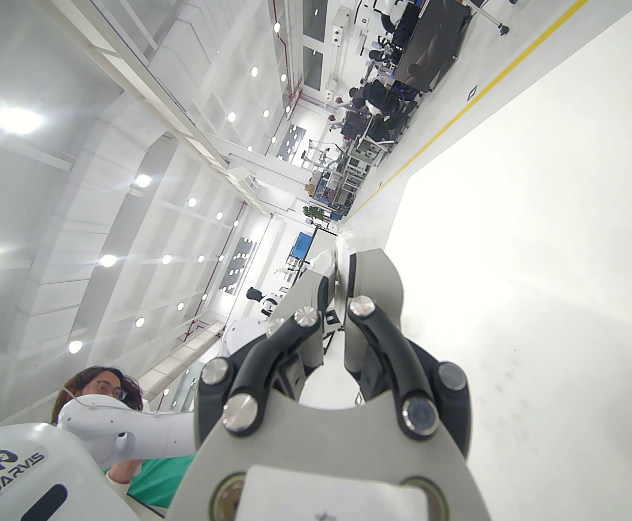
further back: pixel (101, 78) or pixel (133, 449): pixel (101, 78)
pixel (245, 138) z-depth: 576 cm
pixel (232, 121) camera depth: 495 cm
